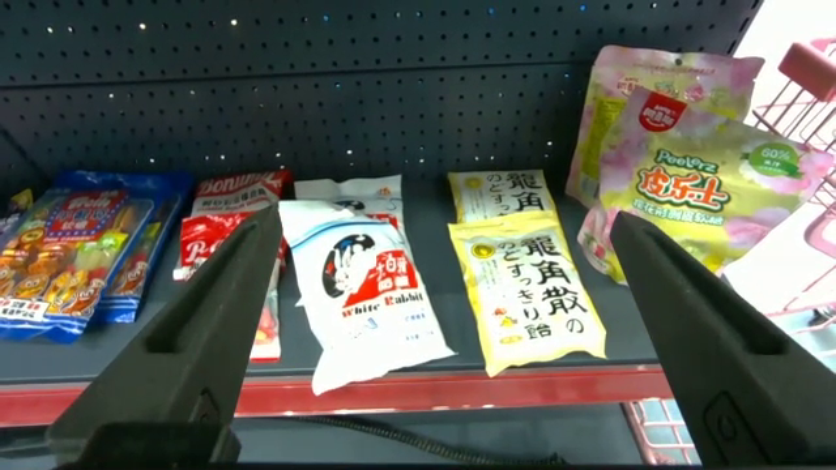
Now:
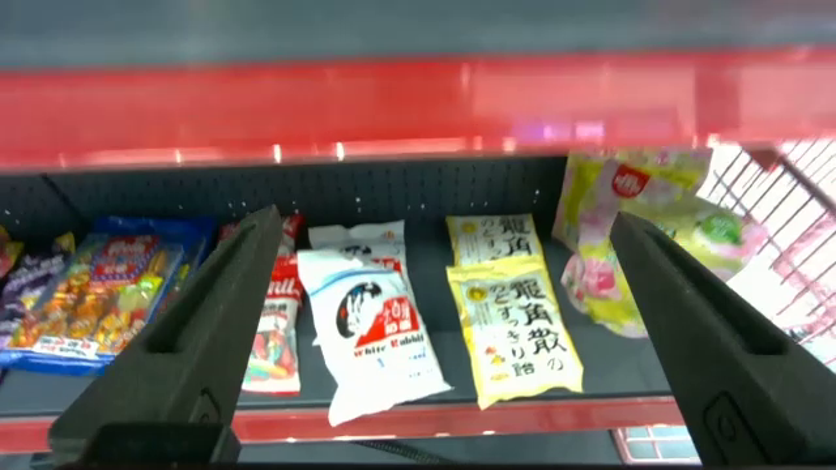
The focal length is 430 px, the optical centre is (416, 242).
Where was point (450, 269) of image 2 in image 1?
[452, 226]
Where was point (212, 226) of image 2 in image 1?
[188, 183]
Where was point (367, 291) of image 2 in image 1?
[358, 244]
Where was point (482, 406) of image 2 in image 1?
[491, 373]
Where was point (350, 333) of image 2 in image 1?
[338, 292]
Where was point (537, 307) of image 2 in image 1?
[552, 265]
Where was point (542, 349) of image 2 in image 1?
[559, 309]
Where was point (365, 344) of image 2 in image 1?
[355, 302]
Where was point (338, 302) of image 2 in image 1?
[325, 256]
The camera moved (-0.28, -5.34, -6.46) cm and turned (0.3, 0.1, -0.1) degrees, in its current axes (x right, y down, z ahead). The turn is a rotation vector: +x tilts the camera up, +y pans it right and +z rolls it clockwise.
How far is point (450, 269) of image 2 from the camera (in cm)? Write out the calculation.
Match in image 1: (452, 226)
Lens distortion: small
With the camera's turn undone = (452, 226) rotated by (-0.3, -0.1, 0.1) degrees = (451, 228)
Shift in y = 228 - 269 = -41 px
Pixels from centre = 228 - 242 = -14 px
Depth = (focal length * move down - pixels from centre * move ahead) / shift = (430 * (-5.34) - (-14) * (-6.46)) / (-41) = (-2296.2 - 90.44) / (-41) = -2386.64 / (-41) = 58.2 cm
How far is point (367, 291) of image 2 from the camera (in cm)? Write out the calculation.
Match in image 1: (358, 244)
Lens distortion: small
With the camera's turn undone = (358, 244) rotated by (-0.3, -0.1, 0.1) degrees = (357, 246)
Shift in y = 246 - 291 = -45 px
Pixels from centre = 246 - 242 = 4 px
Depth = (focal length * move down - pixels from centre * move ahead) / shift = (430 * (-5.34) - 4 * (-6.46)) / (-45) = (-2296.2 - (-25.84)) / (-45) = -2270.36 / (-45) = 50.5 cm
